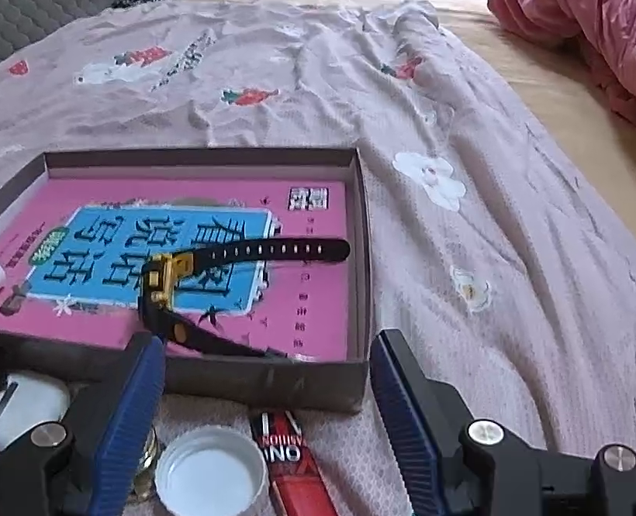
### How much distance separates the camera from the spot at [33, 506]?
5.6 cm.

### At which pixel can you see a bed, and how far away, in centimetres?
[353, 80], 62.9 cm

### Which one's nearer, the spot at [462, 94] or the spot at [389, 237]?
The spot at [389, 237].

